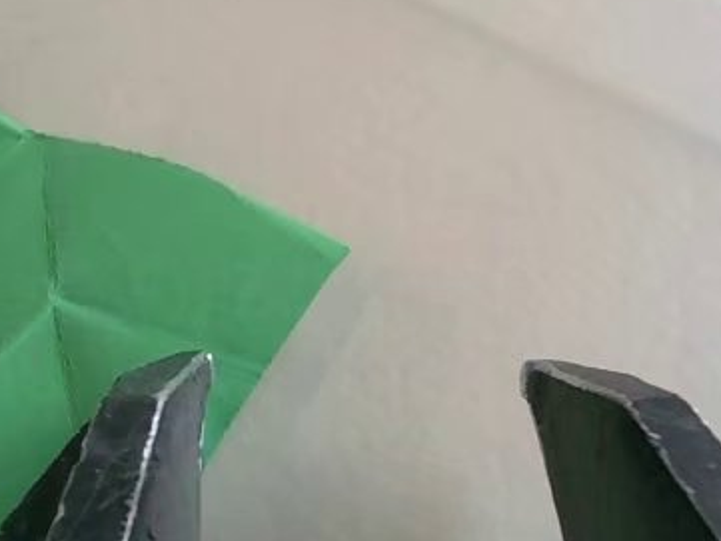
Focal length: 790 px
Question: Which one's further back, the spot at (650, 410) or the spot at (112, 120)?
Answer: spot at (112, 120)

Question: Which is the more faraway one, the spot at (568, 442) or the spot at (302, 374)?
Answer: spot at (302, 374)

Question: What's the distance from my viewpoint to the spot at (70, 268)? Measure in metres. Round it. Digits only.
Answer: 0.12

